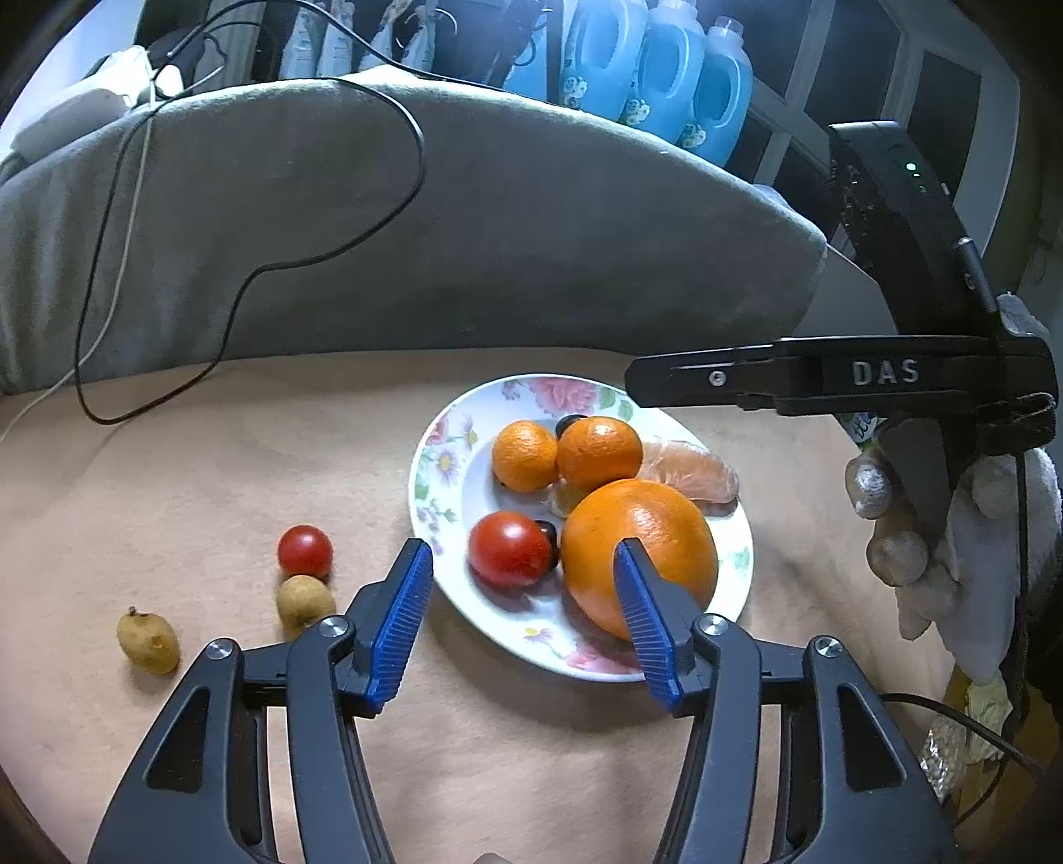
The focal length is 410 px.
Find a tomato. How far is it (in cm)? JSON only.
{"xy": [510, 547], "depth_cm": 15.1}
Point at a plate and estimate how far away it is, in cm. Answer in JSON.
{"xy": [439, 466], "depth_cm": 18.7}
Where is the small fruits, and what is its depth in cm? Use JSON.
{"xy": [304, 550], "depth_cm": 14.7}
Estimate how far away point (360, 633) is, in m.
0.073
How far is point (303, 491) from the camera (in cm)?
18.5
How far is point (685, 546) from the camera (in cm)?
13.5
